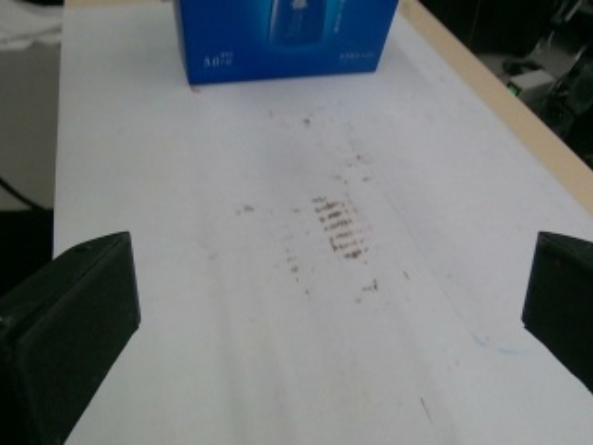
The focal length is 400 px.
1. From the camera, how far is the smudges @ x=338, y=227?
Around 36.8 centimetres.
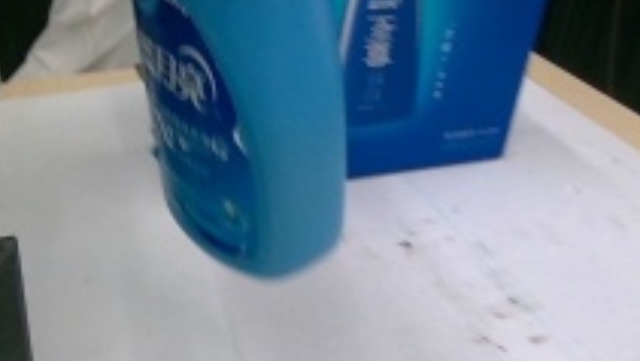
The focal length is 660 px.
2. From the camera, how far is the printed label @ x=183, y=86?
Around 20.1 centimetres.
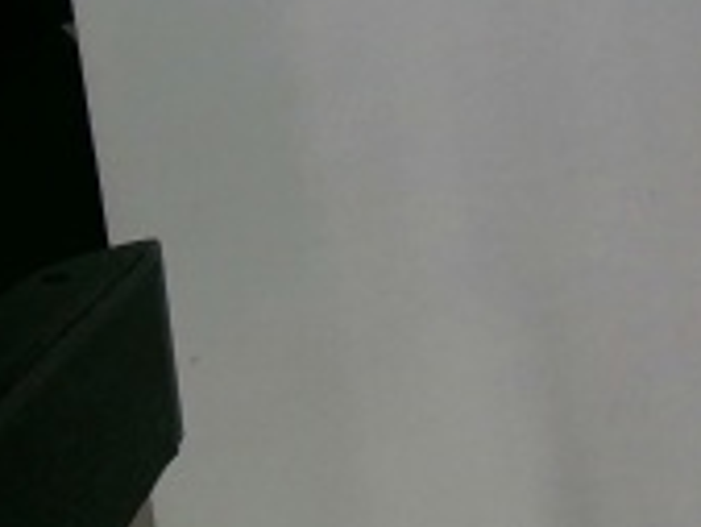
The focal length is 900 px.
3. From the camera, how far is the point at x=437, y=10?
Around 28.1 centimetres.
